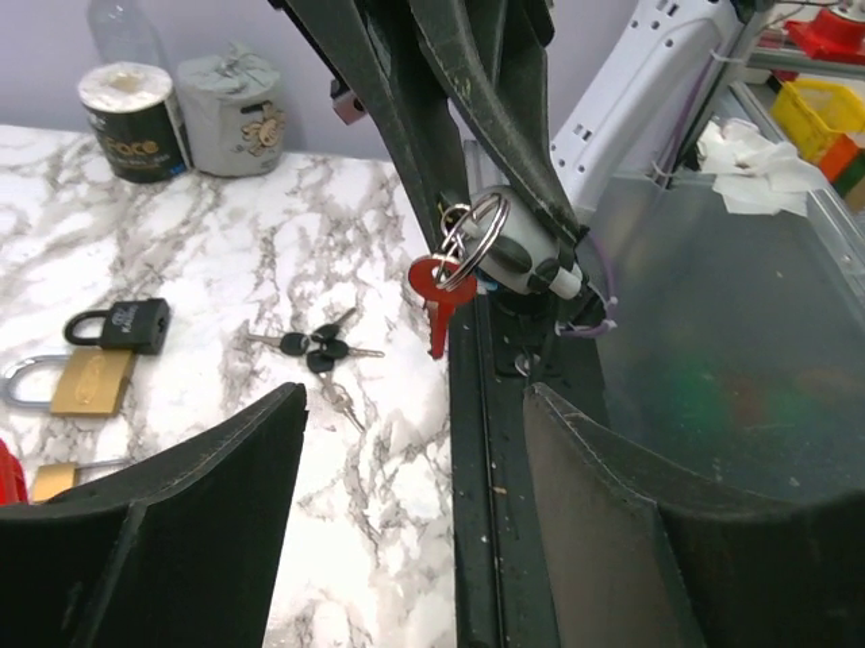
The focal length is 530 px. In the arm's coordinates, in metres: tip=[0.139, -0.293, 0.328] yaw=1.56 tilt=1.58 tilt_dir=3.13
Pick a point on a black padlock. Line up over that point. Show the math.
Black padlock: at (137, 324)
Going straight down, the gripper lands at: (385, 630)
Error right in the picture ≈ -0.247 m
Error up in the picture ≈ 0.240 m
Picture right, in the arm's axes = (cos(yaw), sin(yaw)) = (cos(1.56), sin(1.56)) = (0.011, 1.000)
Picture up, in the arm's axes = (-sin(yaw), cos(yaw)) = (-1.000, 0.011)
Move = error right × picture right + error up × picture up = -0.247 × (0.011, 1.000) + 0.240 × (-1.000, 0.011) = (-0.243, -0.244) m
New position = tip + move = (0.139, -0.293) + (-0.243, -0.244) = (-0.104, -0.537) m
Distance to move = √((-0.243)² + (-0.244)²) = 0.344 m
Lined up already (within 0.02 m)? 0.344 ≥ 0.02, so no
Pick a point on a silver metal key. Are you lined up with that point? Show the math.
Silver metal key: at (334, 392)
Going straight down, the gripper lands at: (385, 630)
Error right in the picture ≈ -0.060 m
Error up in the picture ≈ 0.198 m
Picture right, in the arm's axes = (cos(yaw), sin(yaw)) = (cos(1.56), sin(1.56)) = (0.011, 1.000)
Picture up, in the arm's axes = (-sin(yaw), cos(yaw)) = (-1.000, 0.011)
Move = error right × picture right + error up × picture up = -0.060 × (0.011, 1.000) + 0.198 × (-1.000, 0.011) = (-0.199, -0.058) m
New position = tip + move = (0.139, -0.293) + (-0.199, -0.058) = (-0.060, -0.351) m
Distance to move = √((-0.199)² + (-0.058)²) = 0.207 m
Lined up (within 0.02 m)? 0.207 ≥ 0.02, so no
